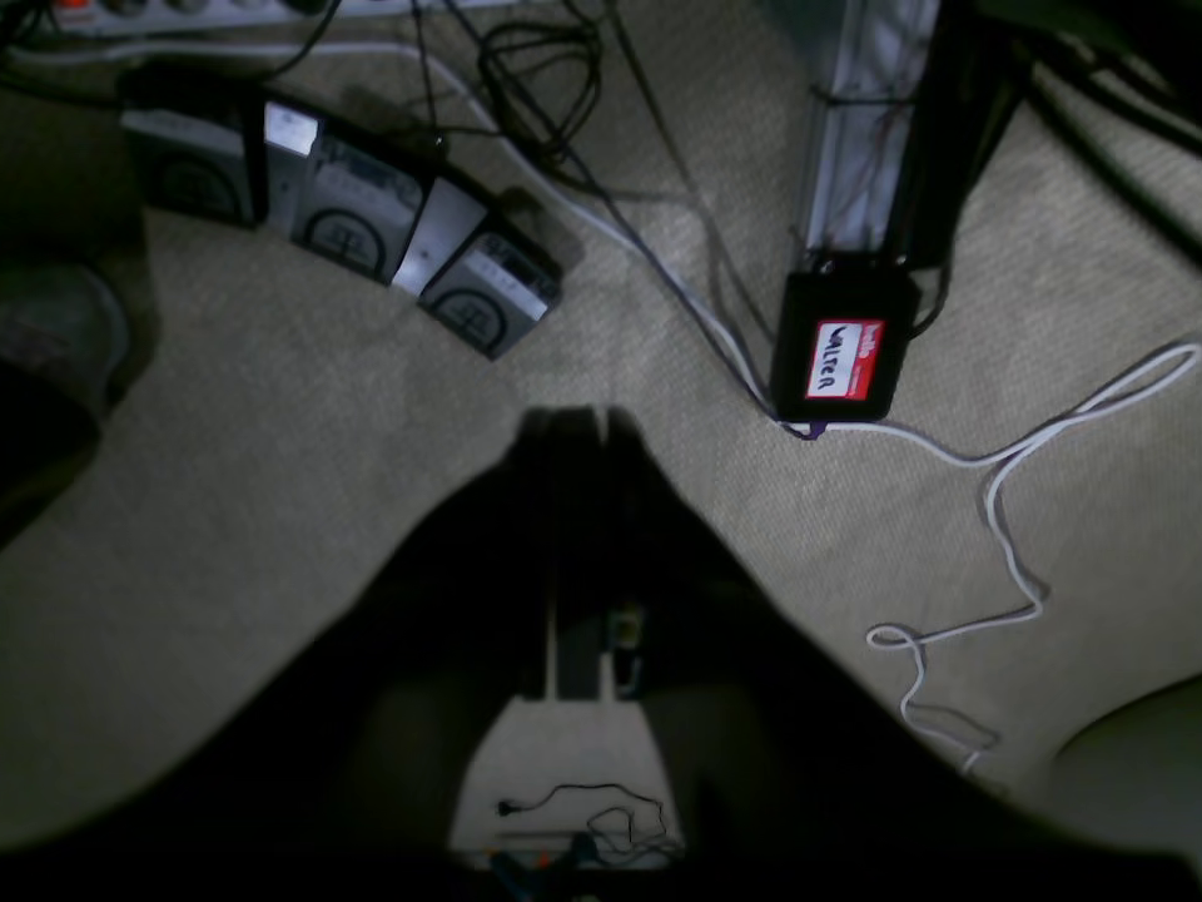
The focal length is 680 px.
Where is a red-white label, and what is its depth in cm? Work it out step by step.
Position in the image: (842, 352)
Opposite edges: (836, 400), (852, 320)
Span in the image = sqrt((852 - 836)^2 + (400 - 320)^2) = 82 px
True span: about 7.2 cm
Depth = focal length * true span / span in the image = 680 * 7.2 / 82 = 59.7 cm
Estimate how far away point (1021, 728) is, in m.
1.081
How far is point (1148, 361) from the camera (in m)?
0.675
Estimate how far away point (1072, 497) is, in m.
0.790
